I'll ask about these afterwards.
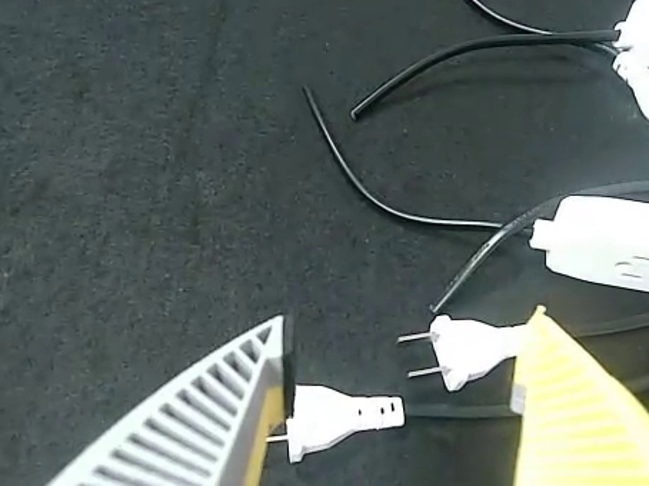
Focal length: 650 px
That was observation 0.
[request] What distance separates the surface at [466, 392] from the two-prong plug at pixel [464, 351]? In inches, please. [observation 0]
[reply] 0.6 inches
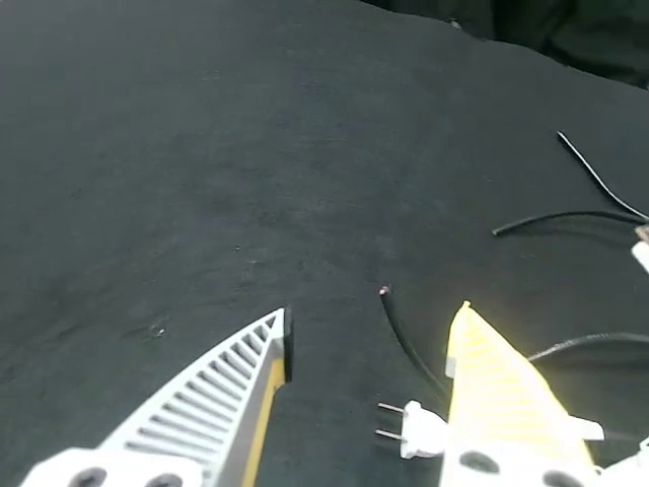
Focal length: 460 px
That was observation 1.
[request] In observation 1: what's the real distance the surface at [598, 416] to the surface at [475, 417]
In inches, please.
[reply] 7.3 inches
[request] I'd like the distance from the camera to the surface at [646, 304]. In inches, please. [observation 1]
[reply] 10.4 inches
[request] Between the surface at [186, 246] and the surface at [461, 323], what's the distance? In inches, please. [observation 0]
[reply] 4.1 inches
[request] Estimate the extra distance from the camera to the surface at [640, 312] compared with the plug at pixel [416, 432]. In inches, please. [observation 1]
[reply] 2.2 inches
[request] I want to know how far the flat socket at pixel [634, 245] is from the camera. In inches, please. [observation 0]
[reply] 8.7 inches
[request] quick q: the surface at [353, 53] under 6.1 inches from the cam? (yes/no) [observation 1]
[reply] no
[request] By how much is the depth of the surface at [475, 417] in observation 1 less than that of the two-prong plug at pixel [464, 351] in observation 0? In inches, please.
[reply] 5.0 inches
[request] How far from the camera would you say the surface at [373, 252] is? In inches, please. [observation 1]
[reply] 10.6 inches
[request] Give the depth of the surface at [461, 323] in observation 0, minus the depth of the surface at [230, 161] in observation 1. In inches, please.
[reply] -3.0 inches
